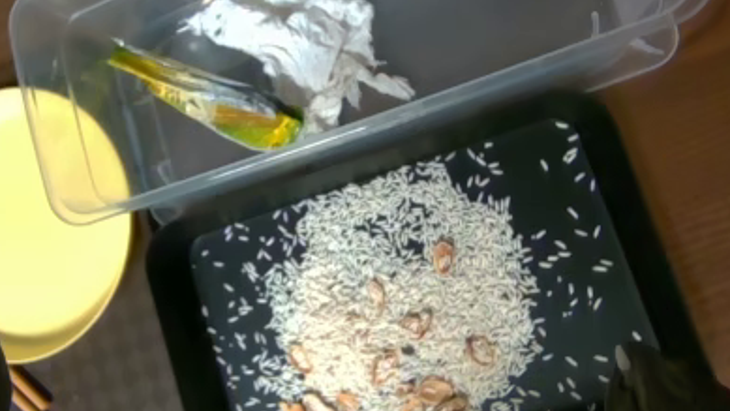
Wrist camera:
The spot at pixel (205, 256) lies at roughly 15.3 in from the camera.
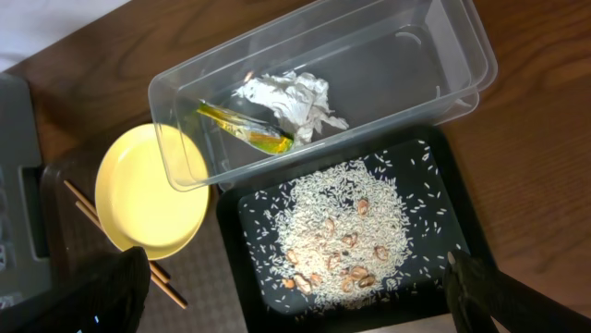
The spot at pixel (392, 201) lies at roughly 13.6 in from the camera.
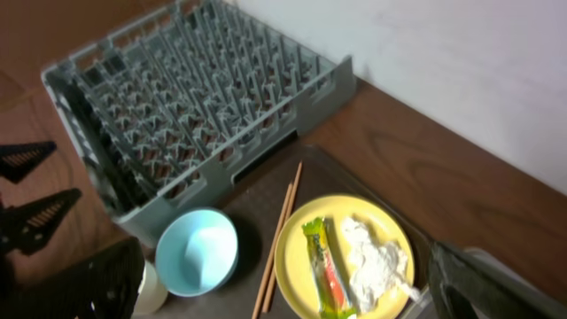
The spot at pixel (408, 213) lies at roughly 17.0 in from the camera.
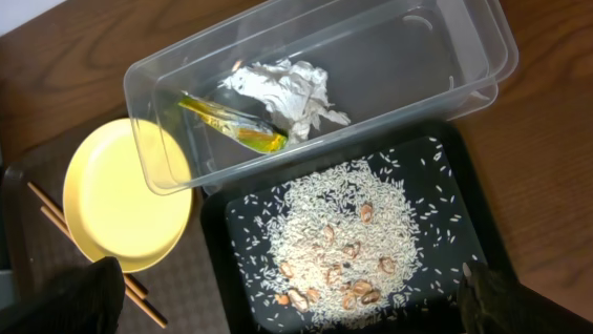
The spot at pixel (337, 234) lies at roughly 14.3 in from the camera.
